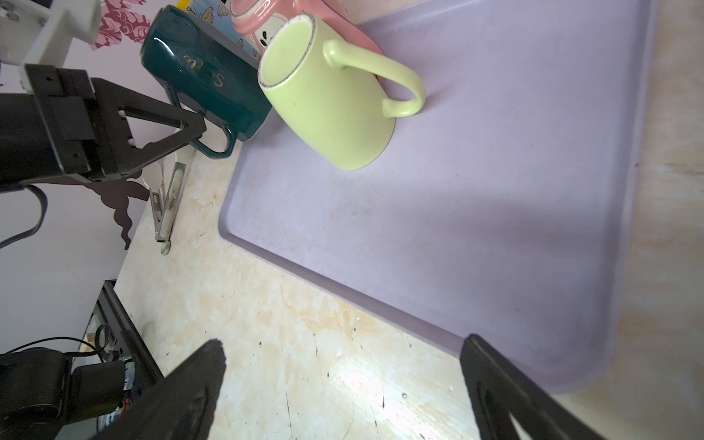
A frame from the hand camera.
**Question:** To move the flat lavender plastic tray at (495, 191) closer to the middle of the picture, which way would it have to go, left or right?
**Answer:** Left.

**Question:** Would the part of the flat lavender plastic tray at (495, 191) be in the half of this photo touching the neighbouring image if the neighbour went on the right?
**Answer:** Yes.

